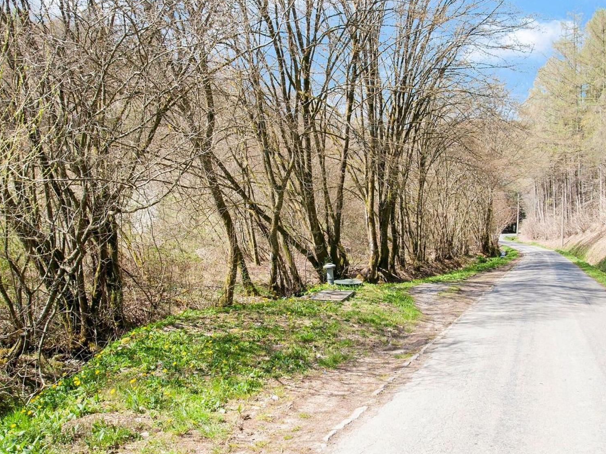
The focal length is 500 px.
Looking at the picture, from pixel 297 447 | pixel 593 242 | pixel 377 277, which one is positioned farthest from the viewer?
pixel 593 242

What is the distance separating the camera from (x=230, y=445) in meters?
4.68

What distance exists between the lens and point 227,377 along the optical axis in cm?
648

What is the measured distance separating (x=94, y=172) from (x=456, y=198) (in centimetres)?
2499

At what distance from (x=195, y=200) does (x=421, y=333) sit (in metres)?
5.69

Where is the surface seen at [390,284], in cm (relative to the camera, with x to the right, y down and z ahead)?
(295, 192, 1657)

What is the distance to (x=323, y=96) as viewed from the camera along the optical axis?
12.9 metres

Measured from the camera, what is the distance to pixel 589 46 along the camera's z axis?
43.2 m

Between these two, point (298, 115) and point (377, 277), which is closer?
point (298, 115)

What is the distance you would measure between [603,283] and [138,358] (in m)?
16.3

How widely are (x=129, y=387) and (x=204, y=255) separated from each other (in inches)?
359

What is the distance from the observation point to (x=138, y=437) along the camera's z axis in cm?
479

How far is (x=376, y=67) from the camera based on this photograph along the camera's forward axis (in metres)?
15.3

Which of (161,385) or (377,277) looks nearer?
(161,385)

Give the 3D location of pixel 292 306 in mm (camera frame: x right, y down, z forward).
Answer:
(-208, 1697, 10644)

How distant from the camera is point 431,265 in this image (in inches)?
943

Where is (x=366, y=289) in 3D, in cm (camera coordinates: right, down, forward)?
(177, 174, 1378)

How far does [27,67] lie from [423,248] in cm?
2128

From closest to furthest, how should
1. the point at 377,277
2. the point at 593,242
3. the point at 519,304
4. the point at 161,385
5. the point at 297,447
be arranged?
the point at 297,447
the point at 161,385
the point at 519,304
the point at 377,277
the point at 593,242

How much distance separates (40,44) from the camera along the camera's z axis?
755cm

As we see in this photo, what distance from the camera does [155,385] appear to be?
606 cm

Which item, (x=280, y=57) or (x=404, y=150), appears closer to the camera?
(x=280, y=57)

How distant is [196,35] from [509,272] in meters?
19.6
